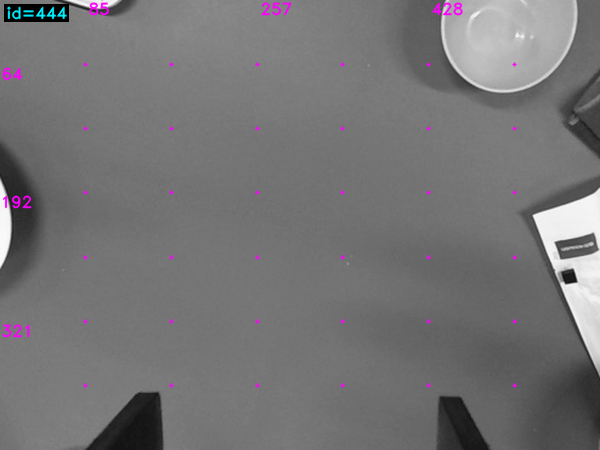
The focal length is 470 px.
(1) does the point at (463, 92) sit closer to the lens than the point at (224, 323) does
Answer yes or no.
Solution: yes
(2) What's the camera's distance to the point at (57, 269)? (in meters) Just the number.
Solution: 0.565
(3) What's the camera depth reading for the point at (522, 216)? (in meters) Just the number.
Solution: 0.499
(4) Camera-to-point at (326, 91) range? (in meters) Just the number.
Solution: 0.488
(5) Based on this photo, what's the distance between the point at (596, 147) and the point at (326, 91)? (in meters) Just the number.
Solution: 0.288
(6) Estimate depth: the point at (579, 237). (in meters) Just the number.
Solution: 0.490
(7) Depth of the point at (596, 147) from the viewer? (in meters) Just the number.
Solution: 0.467
